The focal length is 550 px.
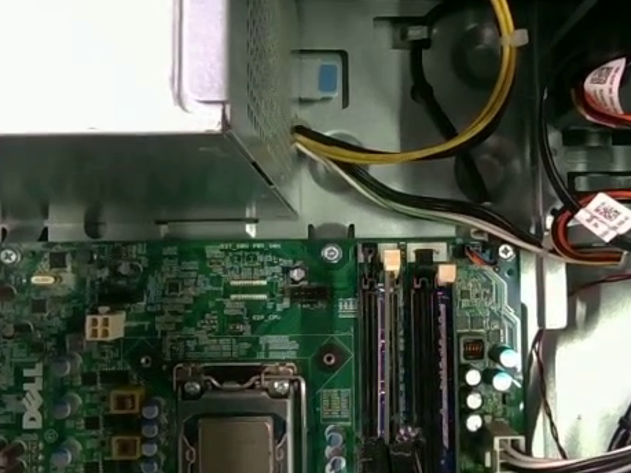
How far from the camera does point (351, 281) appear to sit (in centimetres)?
22.6

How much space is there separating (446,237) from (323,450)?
4.01 inches

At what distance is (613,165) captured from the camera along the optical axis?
0.23m

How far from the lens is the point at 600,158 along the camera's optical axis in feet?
0.75

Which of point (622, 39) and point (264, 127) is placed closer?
point (264, 127)

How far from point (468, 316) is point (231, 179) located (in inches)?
5.21

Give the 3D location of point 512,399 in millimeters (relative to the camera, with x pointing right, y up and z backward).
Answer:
(80, -67, -216)

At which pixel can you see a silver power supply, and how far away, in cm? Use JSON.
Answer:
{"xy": [54, 62], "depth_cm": 8.9}

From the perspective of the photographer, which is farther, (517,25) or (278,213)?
(517,25)

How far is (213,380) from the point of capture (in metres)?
0.22

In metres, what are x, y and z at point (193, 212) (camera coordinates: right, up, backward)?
(-0.045, 0.009, -0.205)

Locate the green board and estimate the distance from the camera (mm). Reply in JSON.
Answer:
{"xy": [246, 310], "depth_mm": 228}

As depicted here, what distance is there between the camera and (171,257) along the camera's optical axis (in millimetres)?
231

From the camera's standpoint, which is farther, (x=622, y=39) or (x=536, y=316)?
(x=536, y=316)

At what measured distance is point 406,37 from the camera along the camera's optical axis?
9.43 inches

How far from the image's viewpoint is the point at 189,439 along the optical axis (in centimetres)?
22.0

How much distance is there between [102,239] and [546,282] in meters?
0.19

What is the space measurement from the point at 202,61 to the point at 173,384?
0.17 m

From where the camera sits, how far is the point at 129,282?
0.756 feet
